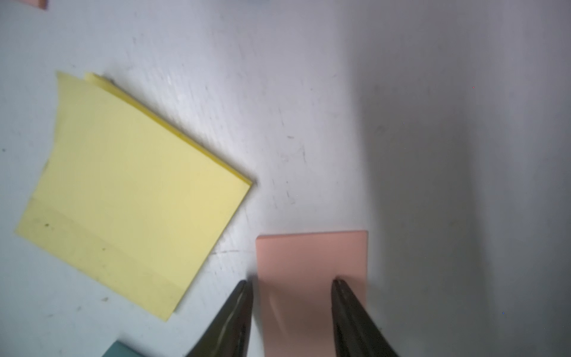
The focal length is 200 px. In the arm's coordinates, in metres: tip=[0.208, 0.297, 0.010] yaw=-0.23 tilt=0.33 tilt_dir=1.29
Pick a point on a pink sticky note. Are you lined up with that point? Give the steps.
Pink sticky note: at (302, 262)
Spot straight below the gripper: (288, 287)
Gap right in the image ≈ 0.006 m
Gap up in the image ≈ 0.012 m
Image right, in the arm's axes = (cos(yaw), sin(yaw)) = (cos(-0.23), sin(-0.23)) = (0.974, -0.228)
Image up, in the arm's axes = (-sin(yaw), cos(yaw)) = (0.228, 0.974)
Move = gap right · image right + gap up · image up = 0.006 · (0.974, -0.228) + 0.012 · (0.228, 0.974) = (0.009, 0.010) m
Target = tip + move = (0.208, 0.297) + (0.009, 0.010) = (0.217, 0.307) m
Length of the move = √(0.009² + 0.010²) = 0.013 m
Lined up (within 0.02 m)? 0.013 < 0.02, so yes
